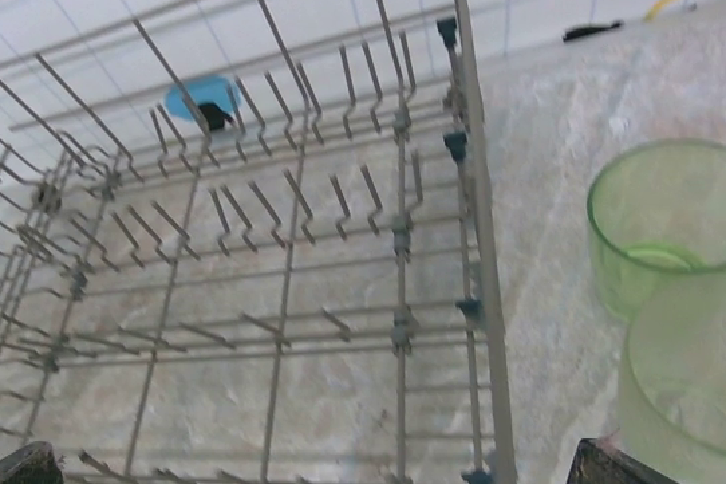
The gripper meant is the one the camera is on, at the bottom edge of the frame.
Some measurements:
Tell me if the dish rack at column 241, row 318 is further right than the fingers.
no
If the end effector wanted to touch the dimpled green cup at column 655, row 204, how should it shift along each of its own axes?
right: 21.1 cm / down: 2.6 cm / forward: 23.8 cm
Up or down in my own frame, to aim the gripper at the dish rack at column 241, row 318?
down
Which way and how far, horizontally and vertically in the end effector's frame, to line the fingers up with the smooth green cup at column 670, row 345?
right: 17.5 cm / down: 6.7 cm
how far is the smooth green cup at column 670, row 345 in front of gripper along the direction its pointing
14.5 cm
